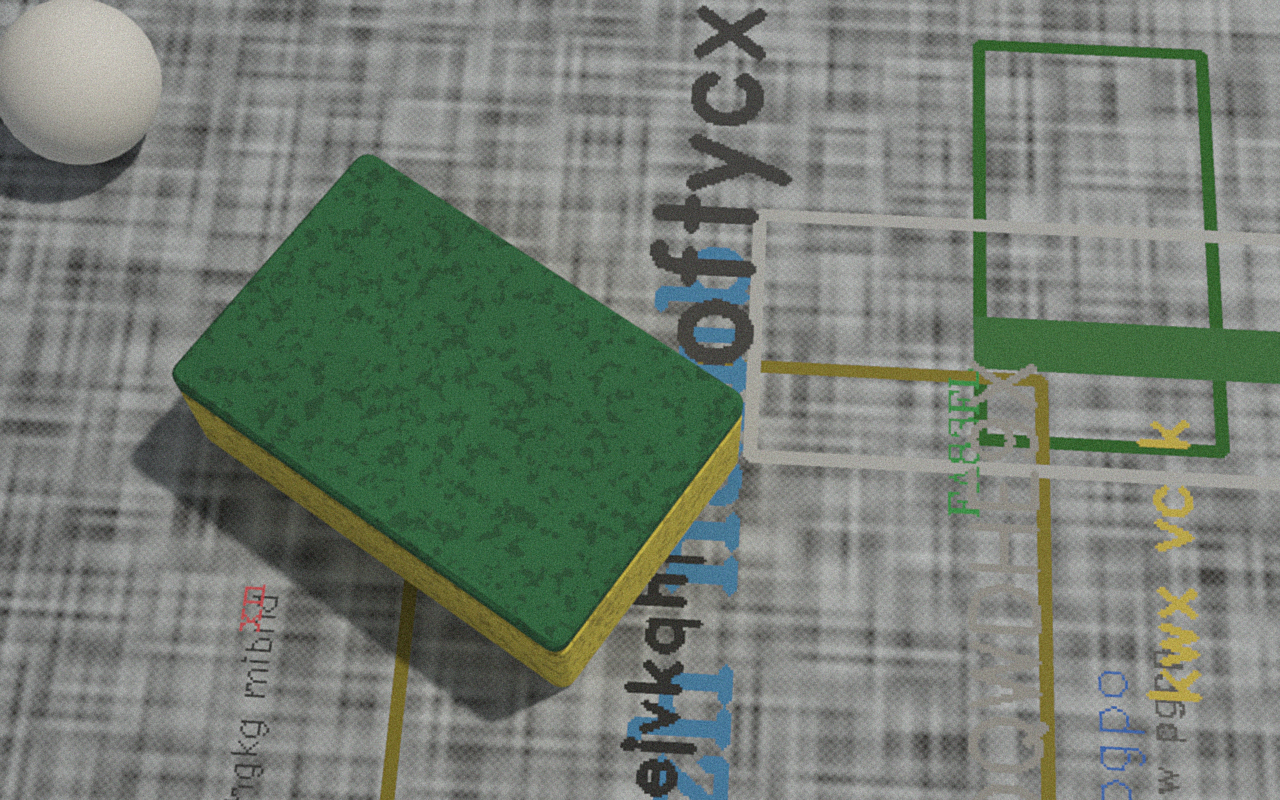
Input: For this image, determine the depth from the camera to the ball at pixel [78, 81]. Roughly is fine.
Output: Approximately 461 mm.
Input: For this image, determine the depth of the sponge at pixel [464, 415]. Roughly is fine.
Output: Approximately 427 mm.
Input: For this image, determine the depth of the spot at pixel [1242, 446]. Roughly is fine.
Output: Approximately 462 mm.
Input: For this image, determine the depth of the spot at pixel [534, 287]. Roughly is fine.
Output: Approximately 439 mm.
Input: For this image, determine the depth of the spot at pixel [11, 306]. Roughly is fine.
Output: Approximately 479 mm.
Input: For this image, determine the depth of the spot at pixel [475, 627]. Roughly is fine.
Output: Approximately 443 mm.
